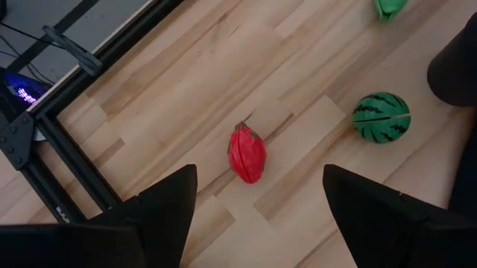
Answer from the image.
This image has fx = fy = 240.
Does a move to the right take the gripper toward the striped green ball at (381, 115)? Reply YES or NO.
YES

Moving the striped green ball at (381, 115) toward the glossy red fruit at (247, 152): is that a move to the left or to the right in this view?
left

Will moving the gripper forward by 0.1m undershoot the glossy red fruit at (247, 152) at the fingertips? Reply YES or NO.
YES

